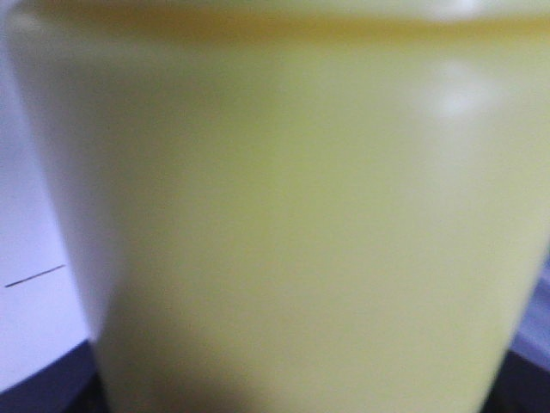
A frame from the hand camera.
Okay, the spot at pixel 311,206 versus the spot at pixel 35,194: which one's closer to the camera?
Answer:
The spot at pixel 311,206
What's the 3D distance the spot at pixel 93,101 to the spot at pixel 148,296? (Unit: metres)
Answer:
About 0.144 m
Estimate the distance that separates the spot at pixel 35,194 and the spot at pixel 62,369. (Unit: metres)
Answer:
About 0.210 m
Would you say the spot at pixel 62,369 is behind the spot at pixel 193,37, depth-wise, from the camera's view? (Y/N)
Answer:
N
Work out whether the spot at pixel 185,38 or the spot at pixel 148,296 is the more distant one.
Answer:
The spot at pixel 185,38
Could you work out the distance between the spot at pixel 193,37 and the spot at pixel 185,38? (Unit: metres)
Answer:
About 0.004 m
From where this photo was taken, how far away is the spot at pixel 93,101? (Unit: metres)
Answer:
About 0.193 m
